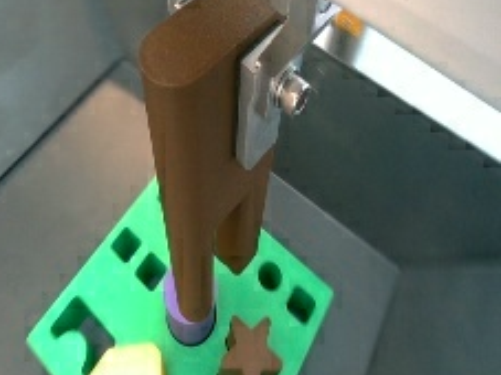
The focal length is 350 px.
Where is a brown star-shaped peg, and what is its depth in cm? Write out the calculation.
Position in the image: (248, 365)
Edges: (226, 357), (280, 371)
Apparent size = √((280 − 226)² + (371 − 357)²) = 56 px
Actual size ≈ 4.6 cm
Depth = focal length × actual size ÷ apparent size = 350 × 4.6 ÷ 56 = 28.7 cm
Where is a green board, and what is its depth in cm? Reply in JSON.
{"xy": [120, 285], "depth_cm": 37.0}
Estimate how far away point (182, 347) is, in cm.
34.5
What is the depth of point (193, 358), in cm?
34.1
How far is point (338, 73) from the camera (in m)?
0.395
